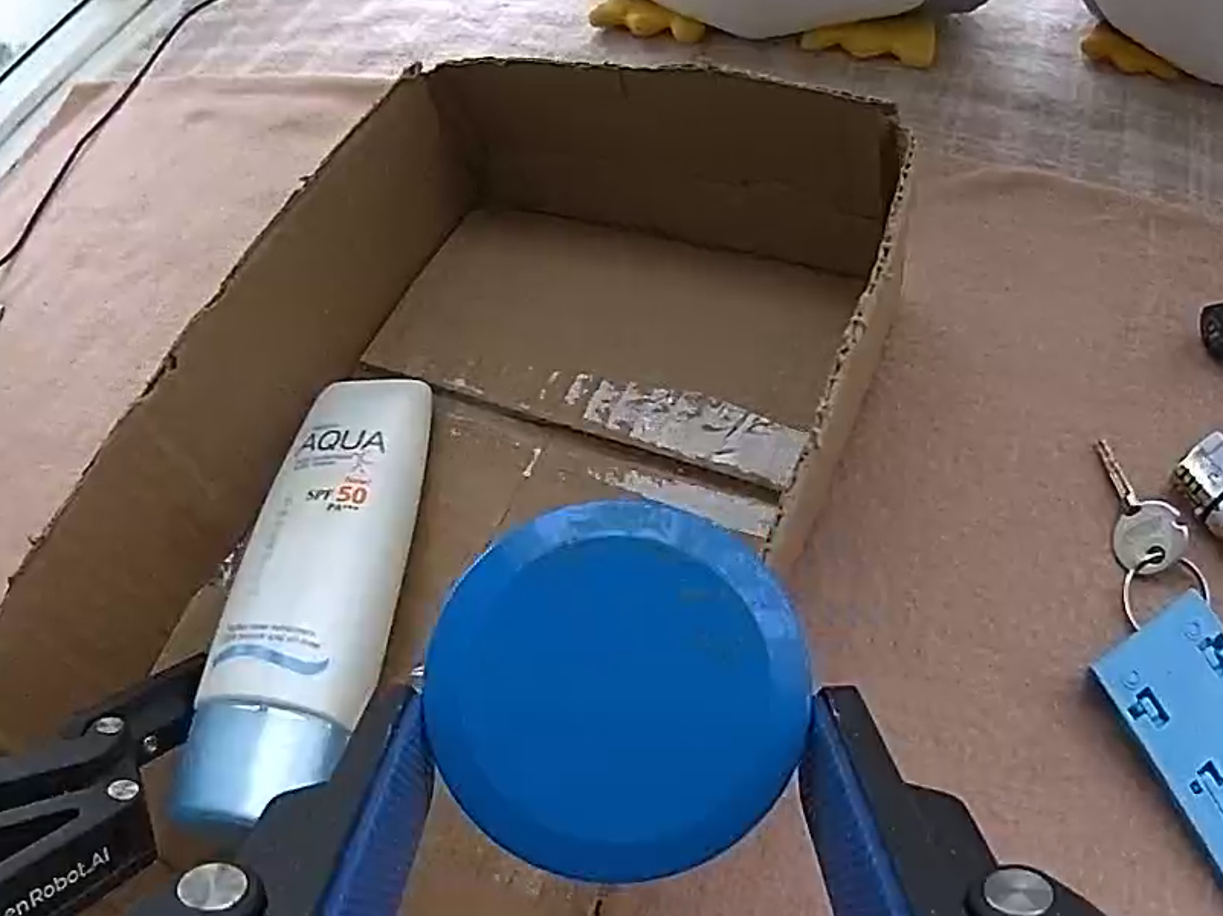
A rope from the camera is just long enough to reach the blue disc. Would it reach the key near (x=1155, y=532) too? Format: JSON
=> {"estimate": "no"}
If I tell someone to run a cable straight from the camera to one object, which needs less cable, the key near (x=1155, y=532) or the blue disc? Format: JSON
=> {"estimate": "the blue disc"}
Which direction, left or right as seen in the image, should the blue disc be nudged to get it closer to the key near (x=1155, y=532)? Format: JSON
=> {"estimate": "right"}
Measured horizontally, which side edge of the photo is a shorter distance from the key near (x=1155, y=532): left or right? Format: JSON
=> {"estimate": "right"}
